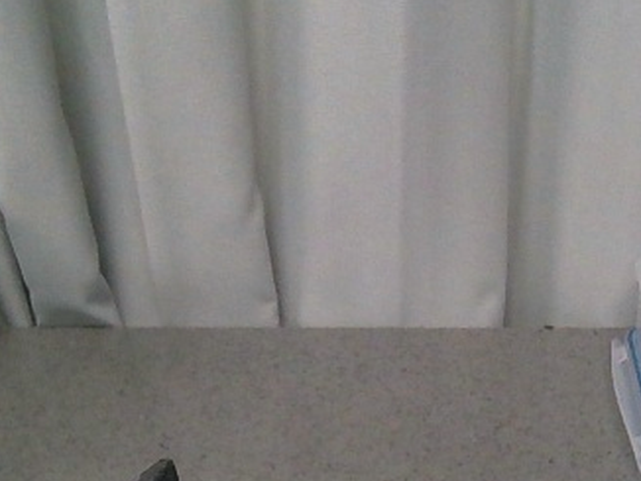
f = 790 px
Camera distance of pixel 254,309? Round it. 26 in from the camera.
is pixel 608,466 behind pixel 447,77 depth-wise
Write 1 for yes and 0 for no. 0
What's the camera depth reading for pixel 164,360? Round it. About 25 in.
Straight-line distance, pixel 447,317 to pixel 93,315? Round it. About 12 in apart.
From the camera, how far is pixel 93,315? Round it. That's 27 in.
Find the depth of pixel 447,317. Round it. Pixel 447,317 sits about 25 in away.
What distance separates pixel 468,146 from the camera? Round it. Close to 23 in.
